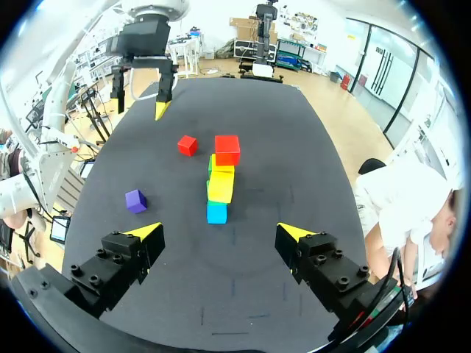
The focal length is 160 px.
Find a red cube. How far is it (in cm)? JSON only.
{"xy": [228, 148], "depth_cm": 19.1}
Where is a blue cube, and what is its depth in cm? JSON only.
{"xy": [216, 213], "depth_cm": 23.3}
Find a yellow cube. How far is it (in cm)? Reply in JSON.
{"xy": [221, 180], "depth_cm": 19.8}
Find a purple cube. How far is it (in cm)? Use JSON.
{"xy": [136, 204], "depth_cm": 23.2}
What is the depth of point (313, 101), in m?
2.101
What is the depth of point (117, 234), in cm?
6.5
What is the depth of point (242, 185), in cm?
29.7
